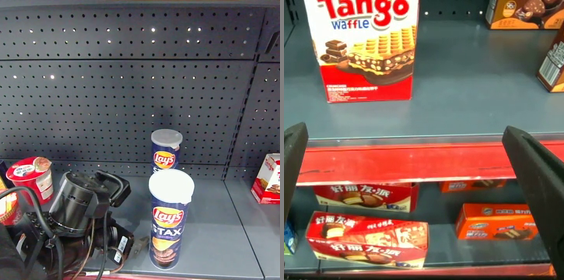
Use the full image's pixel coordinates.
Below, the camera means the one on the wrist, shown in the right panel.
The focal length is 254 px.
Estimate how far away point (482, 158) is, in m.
0.249
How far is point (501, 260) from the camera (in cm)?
54.1
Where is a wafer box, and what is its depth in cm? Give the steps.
Pixel: (367, 53)
Endpoints: (314, 51), (415, 51)
Span in the image = 415 - 314 = 101 px
True span: about 9.2 cm
Distance from the camera = focal length * true span / span in the image = 254 * 9.2 / 101 = 23.1 cm
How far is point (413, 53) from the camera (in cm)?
23.9
